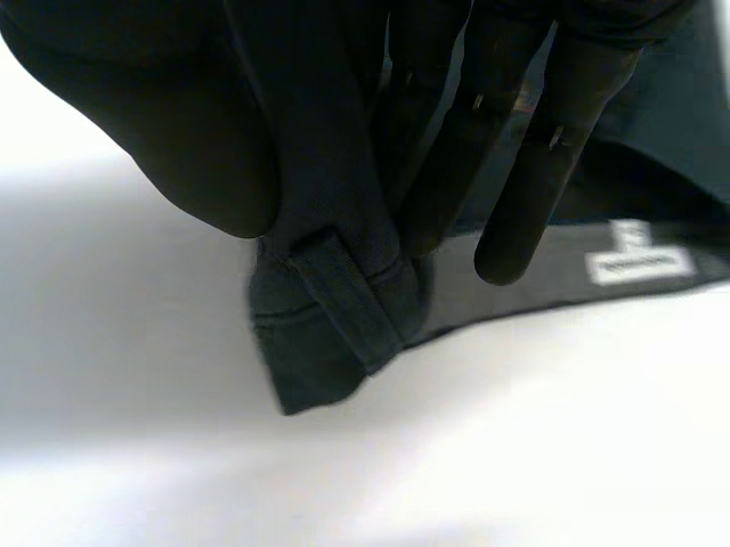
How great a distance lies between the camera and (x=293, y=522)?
0.198 m

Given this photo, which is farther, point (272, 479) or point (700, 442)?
point (700, 442)

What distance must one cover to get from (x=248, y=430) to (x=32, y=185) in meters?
0.151

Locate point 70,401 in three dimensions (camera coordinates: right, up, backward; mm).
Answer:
(-127, -58, -194)

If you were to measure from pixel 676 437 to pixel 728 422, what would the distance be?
0.045 metres

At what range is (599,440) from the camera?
0.229 m

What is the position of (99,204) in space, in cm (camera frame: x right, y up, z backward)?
(-12.3, 3.1, -20.9)

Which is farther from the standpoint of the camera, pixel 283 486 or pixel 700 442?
pixel 700 442

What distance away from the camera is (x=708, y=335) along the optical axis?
26.8cm

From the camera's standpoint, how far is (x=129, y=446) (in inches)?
7.66

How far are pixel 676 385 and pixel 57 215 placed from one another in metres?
0.337

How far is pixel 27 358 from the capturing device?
0.193 m

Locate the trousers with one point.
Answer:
(341,309)

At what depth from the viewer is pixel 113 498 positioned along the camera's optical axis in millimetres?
190

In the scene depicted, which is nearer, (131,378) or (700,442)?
(131,378)

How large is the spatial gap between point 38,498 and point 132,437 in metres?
0.043

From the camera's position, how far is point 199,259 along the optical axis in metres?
0.212

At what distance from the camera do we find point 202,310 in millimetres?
208
